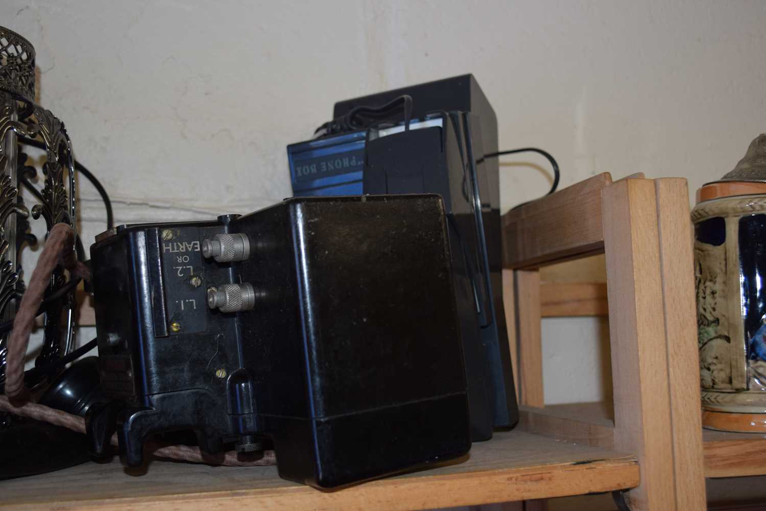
Q1. check: width of the black plastic electronic unit at 286,335 < 9 cm? (Y/N)
A1. N

Q2. For the log: distance between the blue box at 328,165 and the black plastic electronic unit at 286,335?
A2. About 22.3 cm, straight-line.

Q3. Which is nearer in depth, the blue box at 328,165 or the knurled brass terminal nut at 226,248?
A3. The knurled brass terminal nut is nearer the lens.

Q4. Could you tell me whether the knurled brass terminal nut at 226,248 would fit into a gap 3.5 cm wide? (Y/N)
A4. Y

Q5. How long is the knurled brass terminal nut at 226,248 in reality?
A5. 2.6 cm.

Q6. What is the depth value of the black plastic electronic unit at 286,335?
A6. 56.8 cm or so.

